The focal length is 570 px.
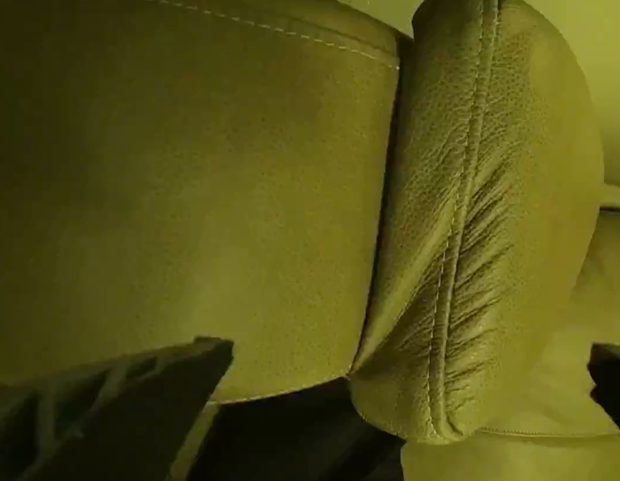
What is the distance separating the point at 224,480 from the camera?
0.959ft

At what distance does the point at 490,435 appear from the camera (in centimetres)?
59.0

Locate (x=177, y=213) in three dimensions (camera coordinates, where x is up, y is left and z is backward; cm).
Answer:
(0.7, 3.8, -16.9)

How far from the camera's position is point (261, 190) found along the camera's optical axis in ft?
0.578

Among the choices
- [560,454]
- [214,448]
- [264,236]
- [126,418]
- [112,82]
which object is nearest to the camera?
[126,418]

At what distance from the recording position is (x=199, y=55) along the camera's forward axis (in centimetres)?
16.2

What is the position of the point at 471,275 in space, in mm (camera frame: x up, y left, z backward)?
(-13, -58, -202)

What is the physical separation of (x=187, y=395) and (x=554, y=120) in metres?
0.169

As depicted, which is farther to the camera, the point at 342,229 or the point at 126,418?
the point at 342,229

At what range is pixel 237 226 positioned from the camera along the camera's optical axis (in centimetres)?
17.6

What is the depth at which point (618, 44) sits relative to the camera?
105.3 cm

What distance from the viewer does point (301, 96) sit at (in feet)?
0.578

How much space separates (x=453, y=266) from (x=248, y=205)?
0.078 m

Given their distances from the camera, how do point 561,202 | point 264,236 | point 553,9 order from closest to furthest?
point 264,236 → point 561,202 → point 553,9

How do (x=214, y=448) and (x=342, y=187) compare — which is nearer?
(x=342, y=187)

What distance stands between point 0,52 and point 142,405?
0.408 feet

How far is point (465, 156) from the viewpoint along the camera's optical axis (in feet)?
0.634

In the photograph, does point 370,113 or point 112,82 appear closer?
point 112,82

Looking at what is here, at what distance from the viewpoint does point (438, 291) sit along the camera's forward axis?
20.6cm

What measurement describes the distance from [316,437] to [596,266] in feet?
1.404

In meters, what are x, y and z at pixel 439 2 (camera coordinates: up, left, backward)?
(0.088, -0.046, -0.200)

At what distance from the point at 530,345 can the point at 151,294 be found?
6.03 inches

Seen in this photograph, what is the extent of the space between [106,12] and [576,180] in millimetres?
190
